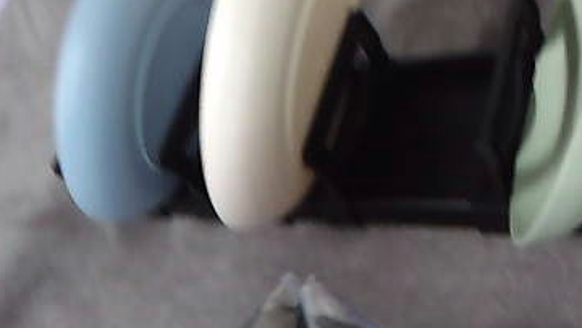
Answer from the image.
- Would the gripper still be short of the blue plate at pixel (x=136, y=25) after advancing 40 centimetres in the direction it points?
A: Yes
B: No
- B: No
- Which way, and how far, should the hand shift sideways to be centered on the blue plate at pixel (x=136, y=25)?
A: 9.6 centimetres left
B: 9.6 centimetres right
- A: 9.6 centimetres left
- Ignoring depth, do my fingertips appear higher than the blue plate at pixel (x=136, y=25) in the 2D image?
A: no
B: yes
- A: no
